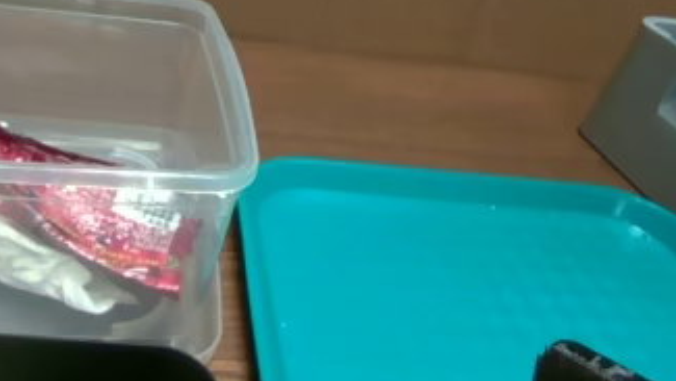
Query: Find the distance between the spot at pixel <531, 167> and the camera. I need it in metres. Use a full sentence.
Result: In camera coordinates, the spot at pixel <531, 167> has a depth of 0.544m.
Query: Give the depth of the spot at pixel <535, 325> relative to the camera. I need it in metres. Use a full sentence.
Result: The spot at pixel <535, 325> sits 0.388m from the camera.
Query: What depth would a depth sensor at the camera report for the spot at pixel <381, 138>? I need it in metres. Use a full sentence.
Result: The distance from the camera to the spot at pixel <381, 138> is 0.522m.
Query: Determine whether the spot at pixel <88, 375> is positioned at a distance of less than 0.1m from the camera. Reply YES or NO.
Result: NO
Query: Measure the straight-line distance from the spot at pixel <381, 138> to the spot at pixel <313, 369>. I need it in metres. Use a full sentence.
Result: The real-world distance between the spot at pixel <381, 138> and the spot at pixel <313, 369> is approximately 0.239m.
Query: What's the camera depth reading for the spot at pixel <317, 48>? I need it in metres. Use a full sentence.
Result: The camera sees the spot at pixel <317, 48> at a depth of 0.634m.
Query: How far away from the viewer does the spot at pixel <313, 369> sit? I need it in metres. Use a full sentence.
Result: From the viewpoint of this photo, the spot at pixel <313, 369> is 0.321m away.
